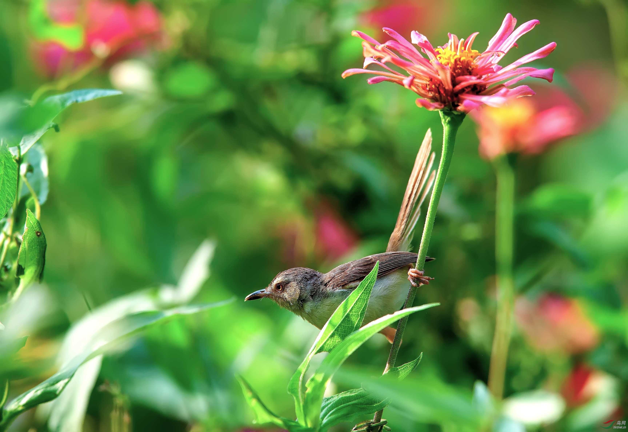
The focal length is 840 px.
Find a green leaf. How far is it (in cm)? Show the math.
Pixel: (334, 333)
Opposite edges: (296, 415), (378, 261)
Size in pixels = sqrt((378 - 296)^2 + (415 - 261)^2) = 174 px
Actual size: about 6.5 cm
Distance from the camera = focal length * actual size / size in pixels = 840 * 6.5 / 174 = 31.4 cm
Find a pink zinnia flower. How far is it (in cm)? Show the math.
Pixel: (455, 68)
Opposite edges: (346, 70), (553, 70)
Size in pixels = 553 - 346 = 207 px
Actual size: about 7.4 cm
Distance from the camera = focal length * actual size / size in pixels = 840 * 7.4 / 207 = 30.0 cm
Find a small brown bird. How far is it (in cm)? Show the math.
Pixel: (350, 275)
Opposite edges: (301, 316), (434, 173)
Size in pixels = sqrt((434 - 301)^2 + (316 - 173)^2) = 195 px
Actual size: about 8.5 cm
Distance from the camera = focal length * actual size / size in pixels = 840 * 8.5 / 195 = 36.6 cm
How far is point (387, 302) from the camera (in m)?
0.367
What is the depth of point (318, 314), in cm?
36.5
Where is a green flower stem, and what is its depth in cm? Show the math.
Pixel: (428, 227)
Opposite edges: (375, 422), (456, 113)
Size in pixels = sqrt((456 - 375)^2 + (422 - 113)^2) = 319 px
Actual size: about 11.3 cm
Distance from the camera = focal length * actual size / size in pixels = 840 * 11.3 / 319 = 29.8 cm
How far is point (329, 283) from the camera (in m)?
0.363
